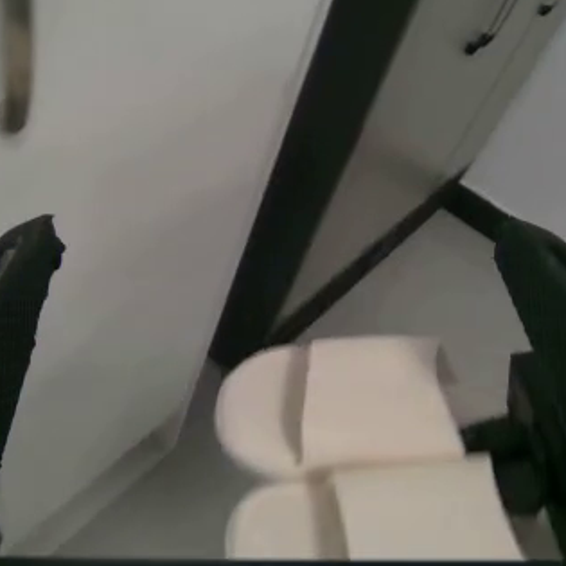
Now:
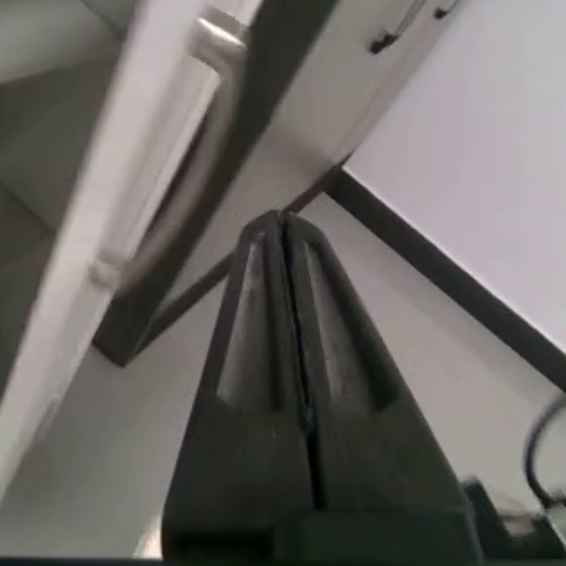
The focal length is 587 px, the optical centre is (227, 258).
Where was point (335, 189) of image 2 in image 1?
[454, 205]
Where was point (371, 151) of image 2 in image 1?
[490, 162]
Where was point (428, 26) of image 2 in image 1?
[533, 22]
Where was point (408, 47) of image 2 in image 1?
[515, 46]
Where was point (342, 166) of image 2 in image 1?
[459, 180]
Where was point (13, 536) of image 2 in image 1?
[154, 540]
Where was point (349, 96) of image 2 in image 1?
[452, 102]
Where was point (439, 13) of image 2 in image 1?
[543, 9]
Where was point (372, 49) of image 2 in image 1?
[467, 50]
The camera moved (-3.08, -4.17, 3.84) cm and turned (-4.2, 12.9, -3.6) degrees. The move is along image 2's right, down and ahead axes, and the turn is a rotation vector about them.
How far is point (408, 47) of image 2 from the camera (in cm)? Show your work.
Same point in image 1: (515, 46)
Lens distortion: small
Corrected for the turn = (515, 46) rotated by (4.2, -12.9, 3.6) degrees = (383, 29)
Shift in x = 383 - 408 = -25 px
Pixels from centre = 383 - 227 = 156 px
Depth = (focal length × move right - pixels from centre × move ahead) / shift = (587 × (-3.08) - 156 × 3.84) / (-25) = (-1807.96 - 599.04) / (-25) = -2407 / (-25) = 96.3 cm
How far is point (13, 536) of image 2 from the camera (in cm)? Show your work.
Same point in image 1: (154, 540)
Lens distortion: small
Corrected for the turn = (154, 540) rotated by (4.2, -12.9, 3.6) degrees = (1, 494)
Shift in y = 494 - 536 = -42 px
Pixels from centre = 494 - 258 = 236 px
Depth = (focal length × move down - pixels from centre × move ahead) / shift = (587 × (-4.17) - 236 × 3.84) / (-42) = (-2447.79 - 906.24) / (-42) = -3354.03 / (-42) = 79.9 cm
